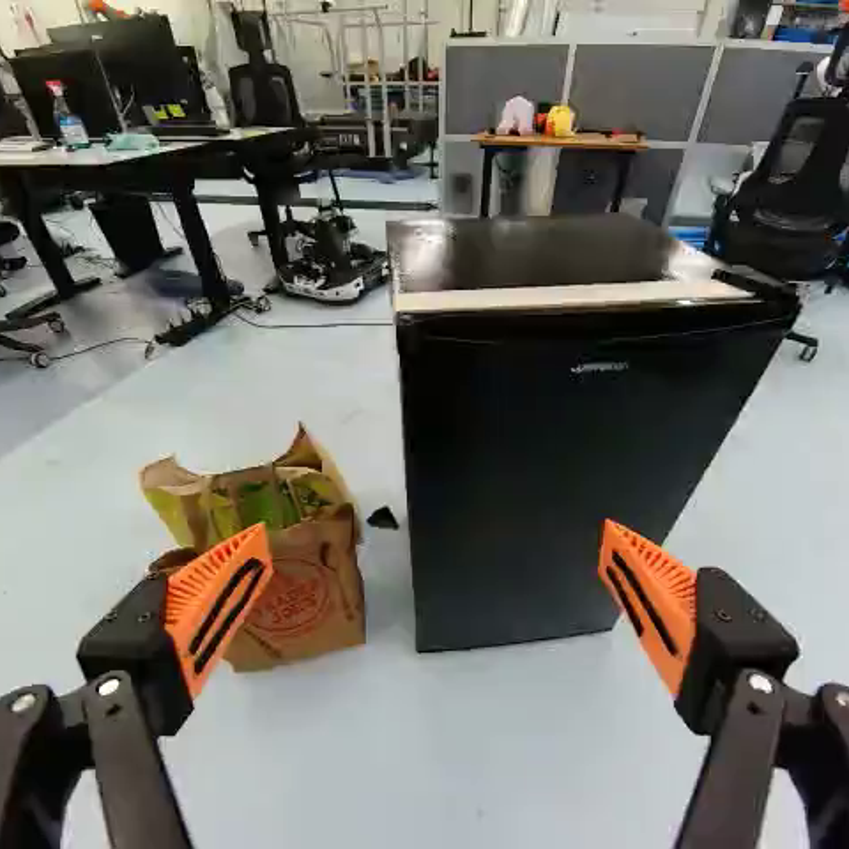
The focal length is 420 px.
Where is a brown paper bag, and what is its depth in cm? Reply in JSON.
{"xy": [298, 575], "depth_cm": 84.6}
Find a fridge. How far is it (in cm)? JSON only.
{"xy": [593, 476], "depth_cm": 61.4}
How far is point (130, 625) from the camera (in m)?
0.116
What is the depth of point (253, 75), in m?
2.065
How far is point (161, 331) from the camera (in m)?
2.151
